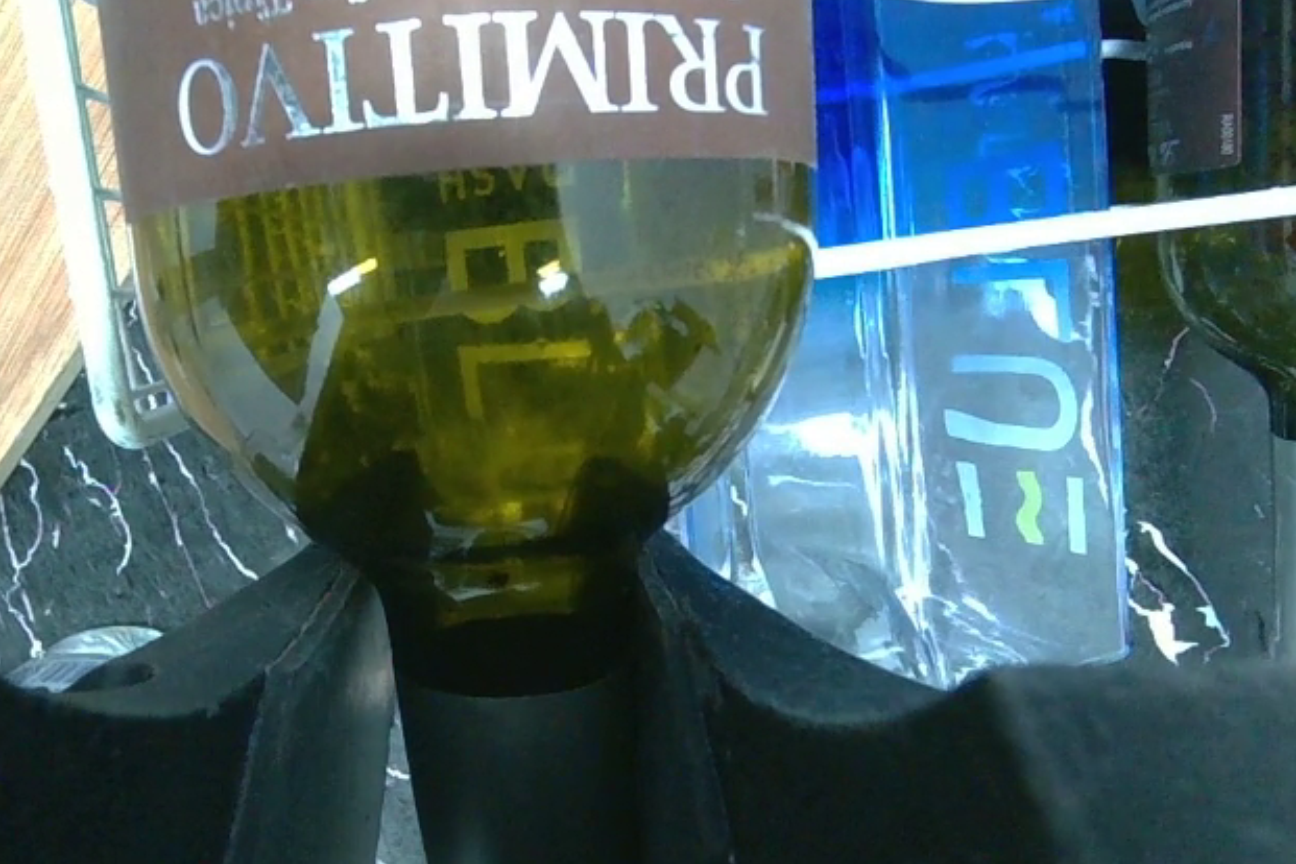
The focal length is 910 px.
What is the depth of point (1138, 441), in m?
0.246
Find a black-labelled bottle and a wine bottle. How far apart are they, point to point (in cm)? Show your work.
Black-labelled bottle: at (462, 94), depth ≈ 8.0 cm
Wine bottle: at (1284, 36), depth ≈ 17.3 cm
Offset in the image plane ≈ 16.0 cm
Depth offset = 17.3 − 8.0 = 9.3 cm
Distance = √(offset in the image plane² + depth offset²) = √(16.0² + 9.3²) = 18.5 cm
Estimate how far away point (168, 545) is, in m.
0.264
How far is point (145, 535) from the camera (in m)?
0.264
